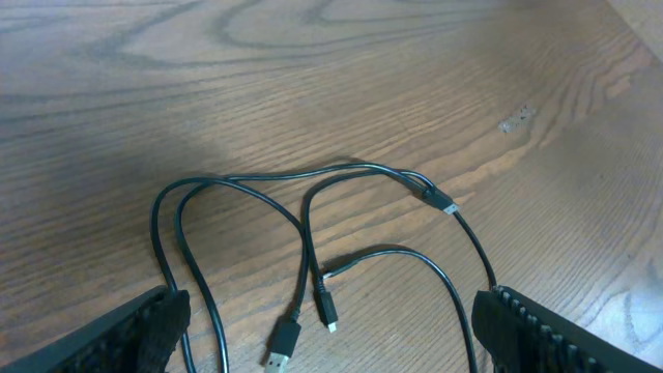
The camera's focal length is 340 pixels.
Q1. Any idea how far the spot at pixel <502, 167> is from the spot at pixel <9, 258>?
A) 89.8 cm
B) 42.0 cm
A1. B) 42.0 cm

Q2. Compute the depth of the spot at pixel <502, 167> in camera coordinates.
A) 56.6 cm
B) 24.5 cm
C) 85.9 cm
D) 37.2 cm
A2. D) 37.2 cm

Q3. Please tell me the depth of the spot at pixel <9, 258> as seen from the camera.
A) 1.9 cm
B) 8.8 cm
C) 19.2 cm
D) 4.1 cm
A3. C) 19.2 cm

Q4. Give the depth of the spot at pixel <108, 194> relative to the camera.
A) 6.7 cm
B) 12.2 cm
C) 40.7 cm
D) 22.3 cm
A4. D) 22.3 cm

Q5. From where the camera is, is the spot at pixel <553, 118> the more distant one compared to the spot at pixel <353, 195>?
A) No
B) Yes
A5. B) Yes

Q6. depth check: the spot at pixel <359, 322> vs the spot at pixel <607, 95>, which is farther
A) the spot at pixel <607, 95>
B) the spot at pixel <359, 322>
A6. A) the spot at pixel <607, 95>

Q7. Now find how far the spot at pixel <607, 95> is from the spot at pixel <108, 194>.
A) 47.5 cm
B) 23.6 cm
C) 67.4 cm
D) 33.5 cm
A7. C) 67.4 cm

